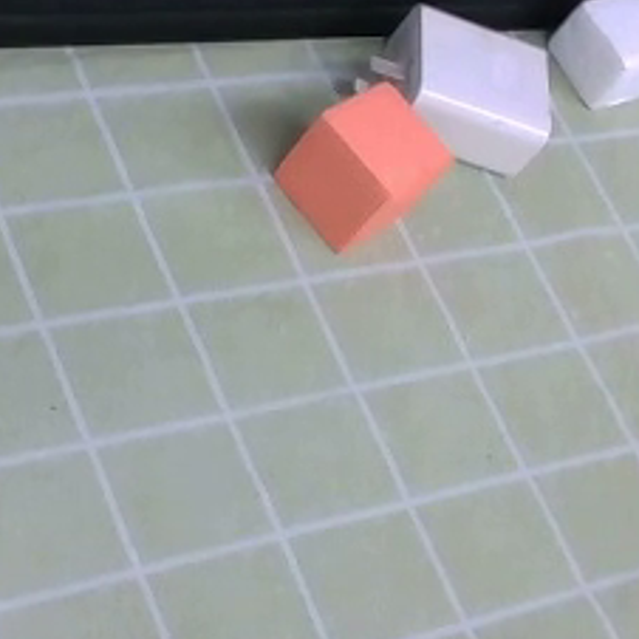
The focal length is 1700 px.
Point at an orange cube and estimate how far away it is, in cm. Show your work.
Pixel: (366, 159)
Endpoints: (305, 213), (419, 116)
Apparent size = sqrt((419 - 305)^2 + (213 - 116)^2) = 150 px
Real size ≈ 4.9 cm
Depth = focal length * real size / apparent size = 1700 * 4.9 / 150 = 55.5 cm
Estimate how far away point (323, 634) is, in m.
0.489
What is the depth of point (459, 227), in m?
0.602
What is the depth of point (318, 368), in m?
0.541
